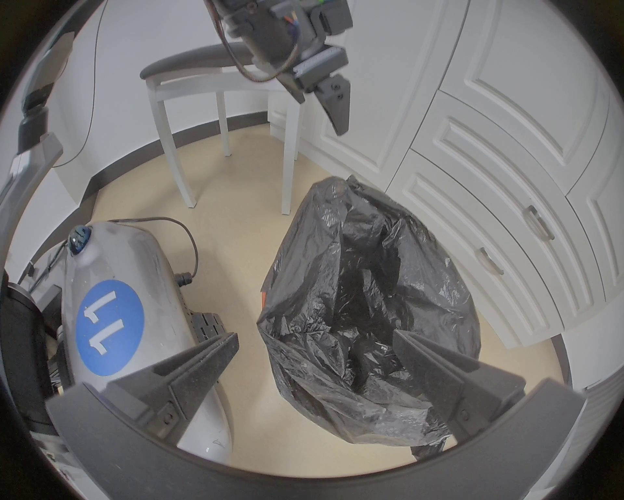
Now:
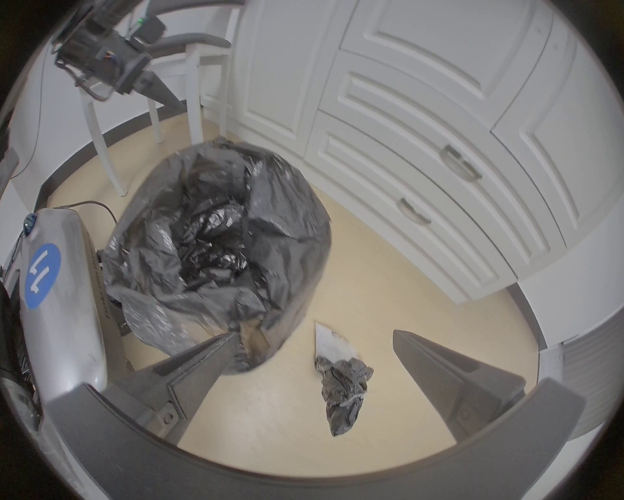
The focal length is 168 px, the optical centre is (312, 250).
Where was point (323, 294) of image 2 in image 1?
hidden
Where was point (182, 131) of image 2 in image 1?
[250, 148]
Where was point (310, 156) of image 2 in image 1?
[393, 193]
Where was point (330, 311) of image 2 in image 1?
hidden
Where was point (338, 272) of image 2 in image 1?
hidden
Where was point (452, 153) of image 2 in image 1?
[532, 211]
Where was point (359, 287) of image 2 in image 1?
hidden
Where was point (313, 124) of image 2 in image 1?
[402, 162]
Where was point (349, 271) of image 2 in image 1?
hidden
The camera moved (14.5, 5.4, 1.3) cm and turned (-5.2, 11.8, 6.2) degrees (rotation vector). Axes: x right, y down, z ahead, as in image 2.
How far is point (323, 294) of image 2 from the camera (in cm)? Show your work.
Match in image 1: hidden, so can't triangulate
Estimated depth: about 41.6 cm
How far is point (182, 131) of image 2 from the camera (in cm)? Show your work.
Match in image 1: (250, 148)
Lens distortion: too large to triangulate
Estimated depth: about 61.8 cm
